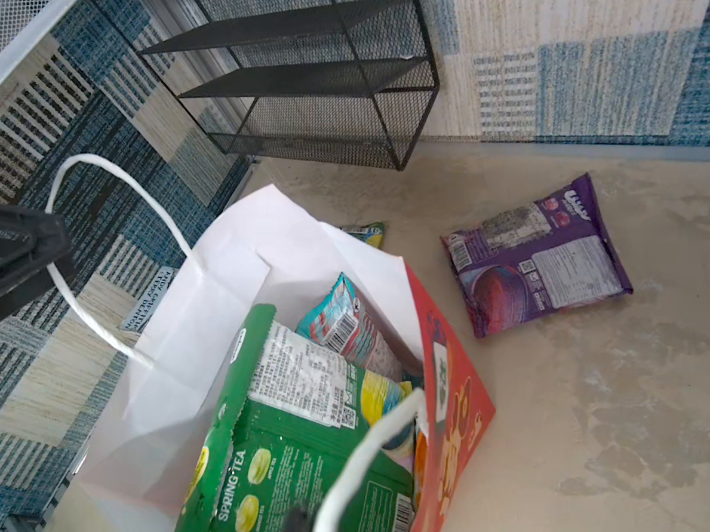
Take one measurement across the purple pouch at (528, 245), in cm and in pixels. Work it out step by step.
Real span: about 11.5 cm
Opposite edges: (515, 209), (554, 312)
Apparent span = sqrt((554 - 515)^2 + (312 - 209)^2) = 110 px
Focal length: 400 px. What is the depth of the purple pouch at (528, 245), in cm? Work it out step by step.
Depth = focal length * real span / apparent span = 400 * 11.5 / 110 = 41.8 cm
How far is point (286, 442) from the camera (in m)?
0.237
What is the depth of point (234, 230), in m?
0.274
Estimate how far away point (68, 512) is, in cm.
57.3
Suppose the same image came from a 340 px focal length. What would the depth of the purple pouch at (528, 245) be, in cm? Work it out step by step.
Depth = focal length * real span / apparent span = 340 * 11.5 / 110 = 35.5 cm
